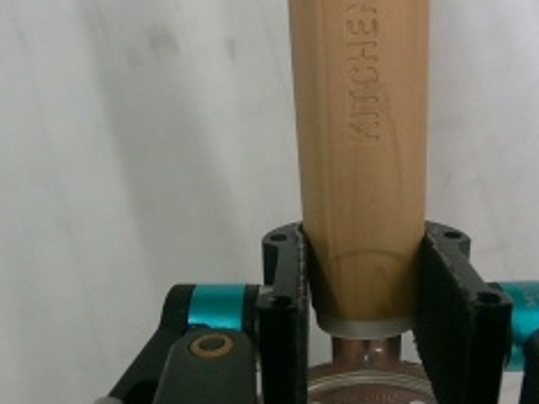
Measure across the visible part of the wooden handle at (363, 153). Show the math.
Actual size ≈ 2.4 cm
Edges: (299, 153), (425, 153)
Size in the image = 425 - 299 = 126 px
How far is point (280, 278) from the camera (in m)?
0.082
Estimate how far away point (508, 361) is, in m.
0.076
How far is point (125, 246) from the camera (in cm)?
14.1
